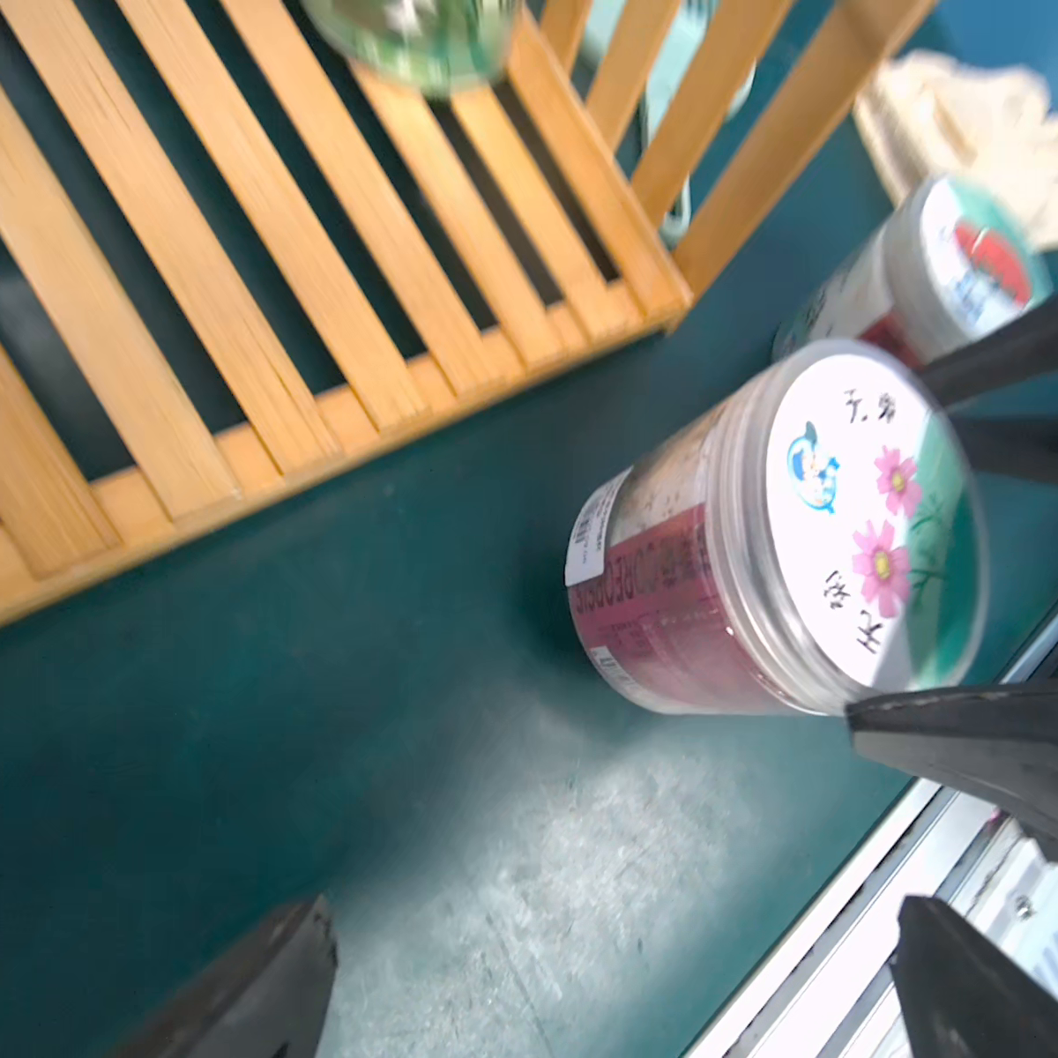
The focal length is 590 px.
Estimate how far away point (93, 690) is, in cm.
16.3
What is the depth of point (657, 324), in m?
0.26
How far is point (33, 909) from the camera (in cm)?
14.9
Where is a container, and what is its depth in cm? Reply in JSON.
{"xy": [779, 560], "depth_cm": 12.0}
